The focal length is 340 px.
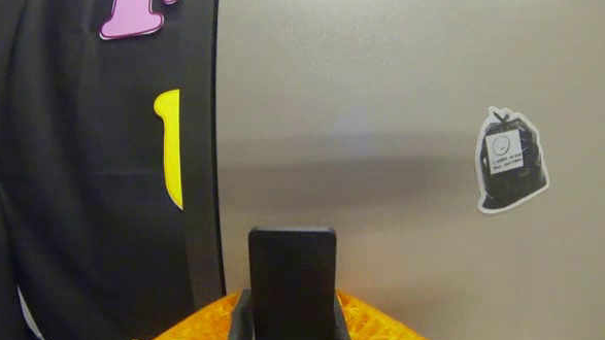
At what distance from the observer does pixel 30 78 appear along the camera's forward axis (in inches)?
21.31

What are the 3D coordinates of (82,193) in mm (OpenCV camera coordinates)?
(-469, 62, 594)

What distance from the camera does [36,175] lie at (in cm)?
58.0

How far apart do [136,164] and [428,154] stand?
64.9 cm

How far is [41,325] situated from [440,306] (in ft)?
3.270

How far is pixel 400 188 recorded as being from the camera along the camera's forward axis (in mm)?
113

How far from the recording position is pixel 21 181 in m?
0.572

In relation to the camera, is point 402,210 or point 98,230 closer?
point 402,210

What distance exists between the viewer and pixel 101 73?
58.3cm

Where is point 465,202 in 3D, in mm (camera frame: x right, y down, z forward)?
(62, 14, 114)

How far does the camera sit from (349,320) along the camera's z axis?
4.03 inches

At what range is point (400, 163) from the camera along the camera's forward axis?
4.38 inches

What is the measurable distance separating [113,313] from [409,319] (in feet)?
2.654

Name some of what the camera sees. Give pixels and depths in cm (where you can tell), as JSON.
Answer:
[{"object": "cabinet door", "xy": [407, 86]}, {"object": "dark upright door handle", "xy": [293, 323], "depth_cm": 10.7}]

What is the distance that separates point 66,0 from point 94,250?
694 mm

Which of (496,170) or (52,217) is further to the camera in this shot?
(52,217)

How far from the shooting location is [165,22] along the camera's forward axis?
24.38 inches

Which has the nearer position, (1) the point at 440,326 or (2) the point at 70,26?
(1) the point at 440,326
